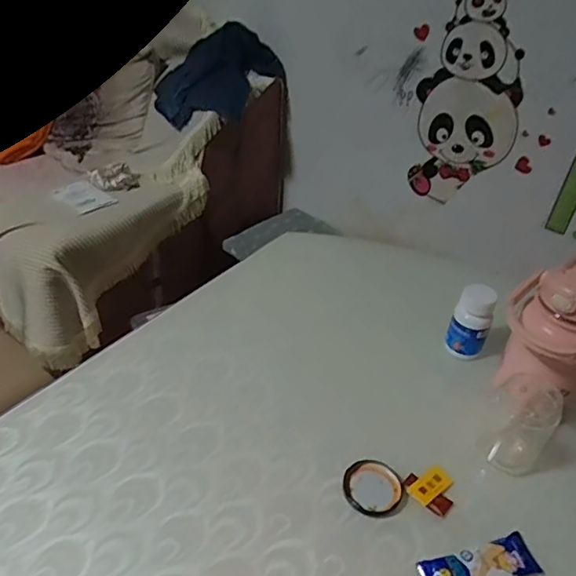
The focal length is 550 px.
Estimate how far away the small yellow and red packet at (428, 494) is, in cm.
62.0
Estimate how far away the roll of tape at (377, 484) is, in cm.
61.1
